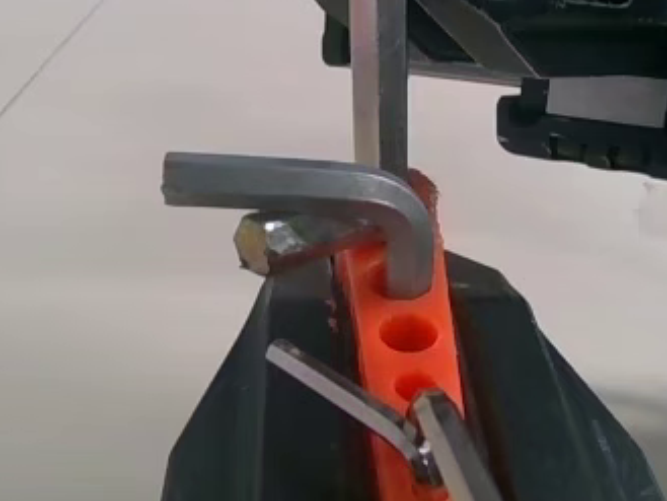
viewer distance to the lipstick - Not in this picture
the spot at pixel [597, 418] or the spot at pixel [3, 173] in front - The spot at pixel [597, 418]
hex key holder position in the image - [404, 392]
